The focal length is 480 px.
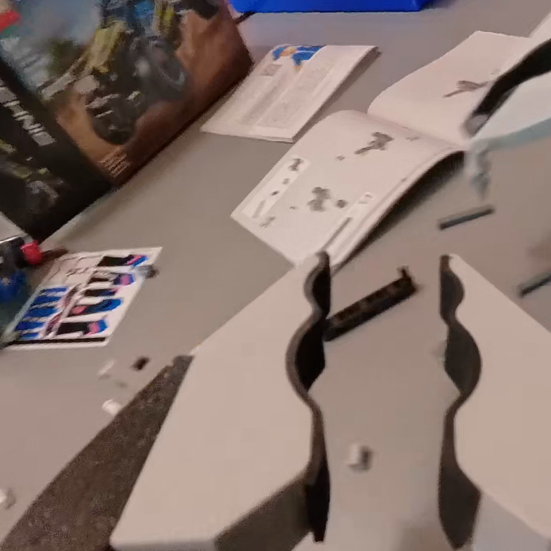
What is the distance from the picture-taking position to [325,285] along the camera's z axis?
126 millimetres

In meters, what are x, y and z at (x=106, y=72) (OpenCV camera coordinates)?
(-0.113, -0.145, 0.403)

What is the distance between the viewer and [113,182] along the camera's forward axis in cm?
42.5

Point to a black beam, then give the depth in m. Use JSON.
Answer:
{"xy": [370, 305], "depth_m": 0.231}

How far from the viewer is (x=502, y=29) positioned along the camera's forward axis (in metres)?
0.379

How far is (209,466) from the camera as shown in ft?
0.247

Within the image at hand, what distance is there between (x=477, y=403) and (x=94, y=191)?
388 millimetres

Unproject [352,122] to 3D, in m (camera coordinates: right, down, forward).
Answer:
(0.057, -0.103, 0.333)

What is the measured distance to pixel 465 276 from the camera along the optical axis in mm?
113

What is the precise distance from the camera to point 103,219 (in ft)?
1.326

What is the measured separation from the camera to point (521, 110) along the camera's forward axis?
161mm

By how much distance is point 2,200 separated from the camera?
1.254 ft
